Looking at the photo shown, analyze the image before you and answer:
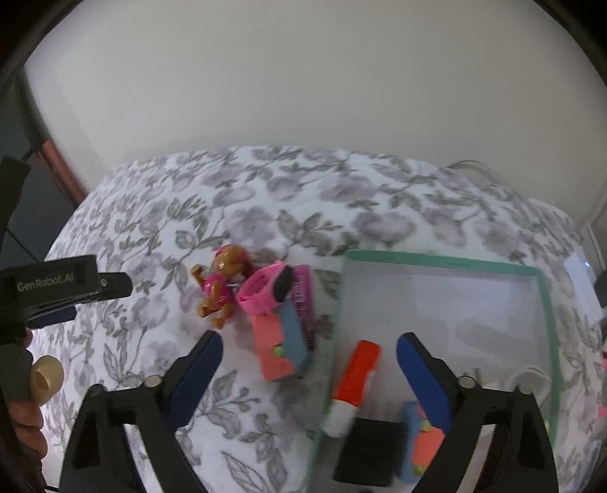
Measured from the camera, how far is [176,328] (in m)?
0.21

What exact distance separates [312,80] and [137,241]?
37.7 centimetres

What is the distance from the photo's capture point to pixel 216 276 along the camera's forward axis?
20.0 cm

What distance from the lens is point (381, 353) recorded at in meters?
0.18

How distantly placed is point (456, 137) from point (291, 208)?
29.3 cm

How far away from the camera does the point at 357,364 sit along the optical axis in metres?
0.15

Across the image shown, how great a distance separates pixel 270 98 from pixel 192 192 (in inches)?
8.32

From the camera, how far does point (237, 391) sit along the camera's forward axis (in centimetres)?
17.5

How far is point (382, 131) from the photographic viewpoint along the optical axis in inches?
12.68

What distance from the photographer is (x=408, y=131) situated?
1.002 feet

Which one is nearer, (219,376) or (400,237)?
(219,376)

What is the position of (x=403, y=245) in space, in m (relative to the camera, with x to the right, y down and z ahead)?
(0.102, -0.023, 0.232)

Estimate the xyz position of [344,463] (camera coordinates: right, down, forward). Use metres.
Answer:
(0.024, 0.130, 0.113)

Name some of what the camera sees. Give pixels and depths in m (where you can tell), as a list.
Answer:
- box [546,303]
- pink watch [266,292]: 0.170 m
- black block [364,451]: 0.116 m
- toy dog [218,288]: 0.194 m
- toy skateboard [281,345]: 0.172 m

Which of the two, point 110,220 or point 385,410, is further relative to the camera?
point 110,220

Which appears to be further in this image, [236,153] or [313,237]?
[236,153]

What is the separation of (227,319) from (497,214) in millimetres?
364

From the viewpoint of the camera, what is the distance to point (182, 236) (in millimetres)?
285
